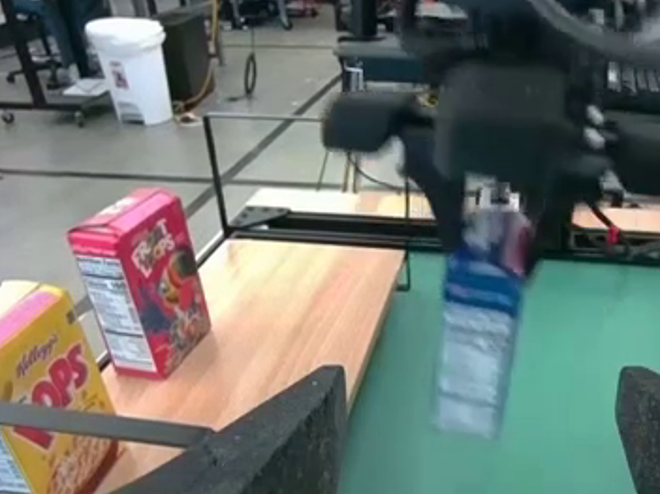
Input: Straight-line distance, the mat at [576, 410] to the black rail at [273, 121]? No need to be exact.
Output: 354 cm
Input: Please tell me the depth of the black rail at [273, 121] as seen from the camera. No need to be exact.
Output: 384 cm
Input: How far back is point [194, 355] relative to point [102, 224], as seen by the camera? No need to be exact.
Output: 7 cm
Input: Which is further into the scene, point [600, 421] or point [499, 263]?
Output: point [600, 421]
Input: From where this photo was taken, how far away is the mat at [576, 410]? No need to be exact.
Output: 45 cm
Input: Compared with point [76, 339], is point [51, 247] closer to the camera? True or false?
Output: false
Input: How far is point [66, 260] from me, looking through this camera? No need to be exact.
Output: 260 cm
